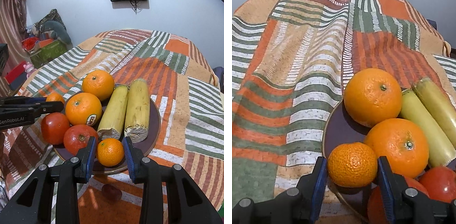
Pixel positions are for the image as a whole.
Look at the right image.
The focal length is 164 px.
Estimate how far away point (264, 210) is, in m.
0.062
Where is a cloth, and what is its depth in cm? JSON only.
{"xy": [246, 80], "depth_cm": 17.7}
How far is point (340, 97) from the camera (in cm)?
21.9
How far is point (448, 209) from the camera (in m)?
0.062
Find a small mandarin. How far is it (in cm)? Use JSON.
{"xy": [352, 164], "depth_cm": 10.4}
